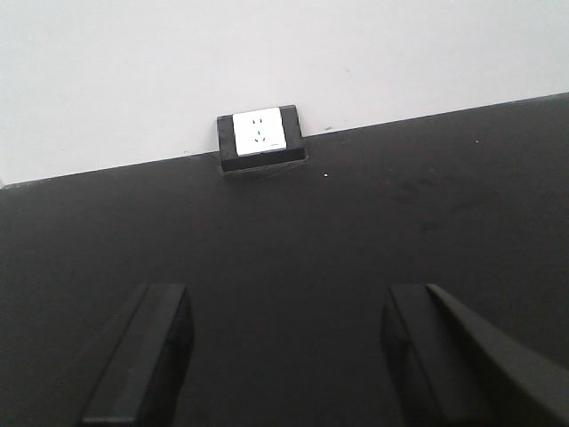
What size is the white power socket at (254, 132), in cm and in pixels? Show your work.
Physical size ≈ 8.4 cm
Edges: (234, 135), (282, 128)
Size in the image = √((282 - 234)² + (135 - 128)²) = 49 px
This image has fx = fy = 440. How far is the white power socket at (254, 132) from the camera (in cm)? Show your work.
Depth = focal length · physical size / size in the image = 440 · 8.4 / 49 = 75.4 cm
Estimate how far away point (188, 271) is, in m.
0.56
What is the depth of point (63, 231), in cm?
66.9
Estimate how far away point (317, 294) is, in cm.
49.8
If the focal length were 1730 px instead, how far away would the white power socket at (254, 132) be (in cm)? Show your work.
Depth = focal length · physical size / size in the image = 1730 · 8.4 / 49 = 296.6 cm
